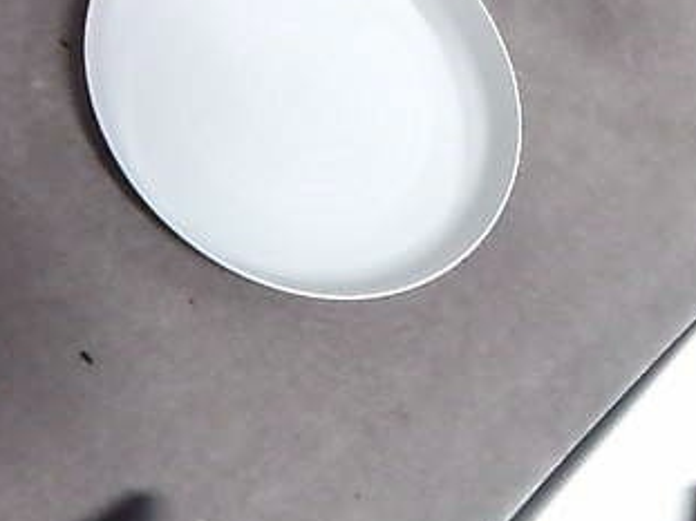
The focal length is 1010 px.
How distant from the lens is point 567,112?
19.09 inches

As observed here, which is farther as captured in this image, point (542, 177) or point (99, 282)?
point (542, 177)

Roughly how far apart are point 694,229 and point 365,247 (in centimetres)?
18.0

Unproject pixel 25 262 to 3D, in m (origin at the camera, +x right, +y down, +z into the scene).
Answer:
(-0.114, 0.001, 0.371)

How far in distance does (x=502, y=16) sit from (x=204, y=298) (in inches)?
8.19

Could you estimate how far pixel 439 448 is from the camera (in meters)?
0.408

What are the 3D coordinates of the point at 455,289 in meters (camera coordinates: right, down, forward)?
(0.046, 0.013, 0.433)

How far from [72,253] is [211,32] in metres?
0.110

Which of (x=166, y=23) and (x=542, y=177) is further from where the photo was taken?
(x=542, y=177)

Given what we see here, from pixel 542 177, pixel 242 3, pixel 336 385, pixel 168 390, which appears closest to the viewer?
pixel 168 390

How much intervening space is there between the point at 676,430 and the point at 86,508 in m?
0.257

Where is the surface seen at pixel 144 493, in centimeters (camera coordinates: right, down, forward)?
(-7.1, 8.2, 36.3)

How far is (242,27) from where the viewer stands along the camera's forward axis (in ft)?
1.403

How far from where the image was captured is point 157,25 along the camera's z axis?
41.2cm

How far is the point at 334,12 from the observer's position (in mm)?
447

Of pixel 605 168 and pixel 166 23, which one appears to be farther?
pixel 605 168

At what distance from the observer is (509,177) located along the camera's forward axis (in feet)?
1.461

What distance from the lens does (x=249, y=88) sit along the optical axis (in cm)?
42.0

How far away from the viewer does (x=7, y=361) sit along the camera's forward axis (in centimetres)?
35.9

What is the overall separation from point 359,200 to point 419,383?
80mm

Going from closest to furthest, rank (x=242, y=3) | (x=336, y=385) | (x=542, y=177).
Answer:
(x=336, y=385)
(x=242, y=3)
(x=542, y=177)

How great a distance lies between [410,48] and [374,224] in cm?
8.9

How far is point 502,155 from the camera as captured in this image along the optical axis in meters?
0.450
